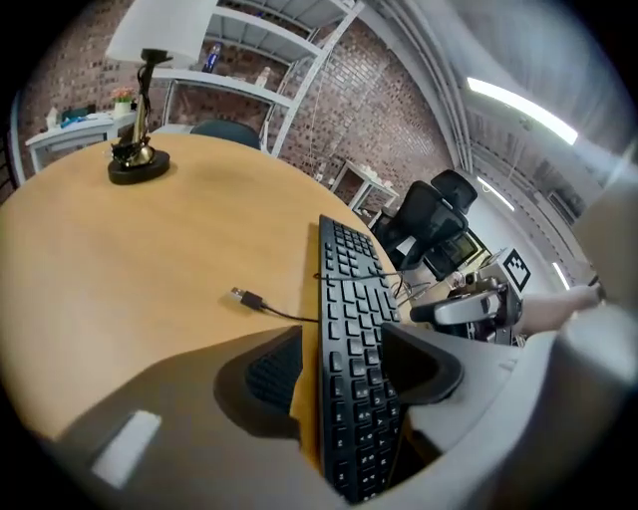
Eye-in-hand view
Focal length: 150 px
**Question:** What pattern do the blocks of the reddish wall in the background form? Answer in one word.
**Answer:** Brick

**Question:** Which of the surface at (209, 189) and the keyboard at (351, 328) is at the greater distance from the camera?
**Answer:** surface at (209, 189)

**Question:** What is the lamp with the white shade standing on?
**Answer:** The lamp is standing on the wooden table.

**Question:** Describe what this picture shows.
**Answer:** A robot gripper holds a black keyboard at the edge of a light wooden table with a lamp on it, in a room with white shelves and an office chair.

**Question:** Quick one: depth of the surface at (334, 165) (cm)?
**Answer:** 201.0

